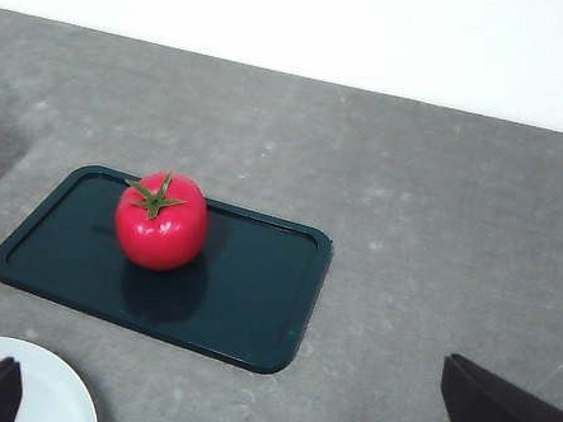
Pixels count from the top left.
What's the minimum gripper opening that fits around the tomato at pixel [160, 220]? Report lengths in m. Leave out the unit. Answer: 0.08
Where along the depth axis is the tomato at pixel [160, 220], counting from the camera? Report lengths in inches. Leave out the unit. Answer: 18
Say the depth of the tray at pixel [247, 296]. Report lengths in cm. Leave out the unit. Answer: 48
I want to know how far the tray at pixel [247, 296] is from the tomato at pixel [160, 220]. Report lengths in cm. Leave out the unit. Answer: 10
